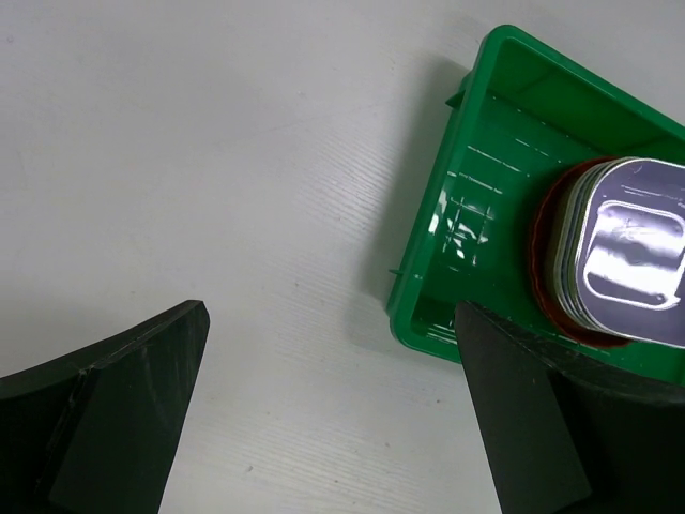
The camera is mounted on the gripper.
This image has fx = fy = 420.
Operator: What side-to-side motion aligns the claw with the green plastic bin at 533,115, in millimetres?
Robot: 176mm right
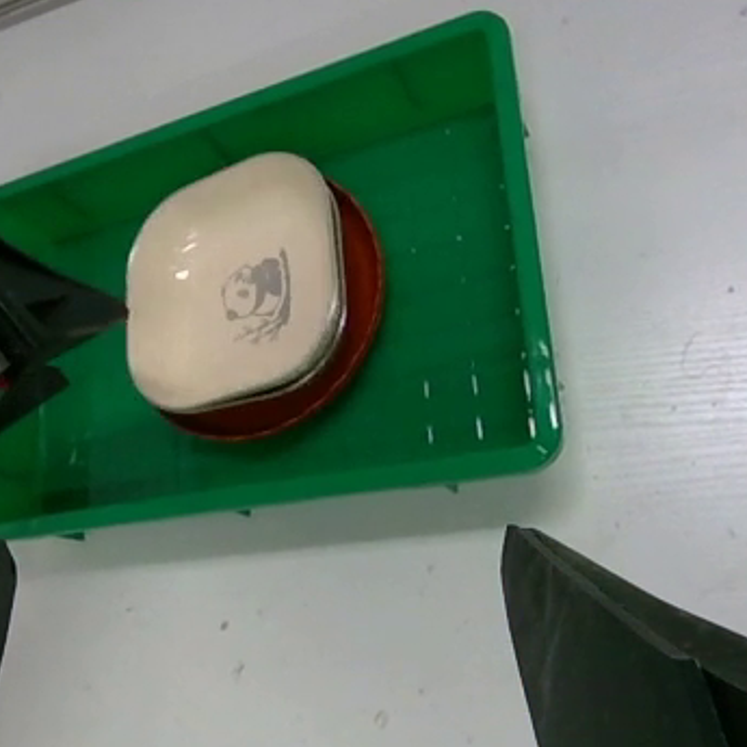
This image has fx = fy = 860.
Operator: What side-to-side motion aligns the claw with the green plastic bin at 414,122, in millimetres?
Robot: 84mm right
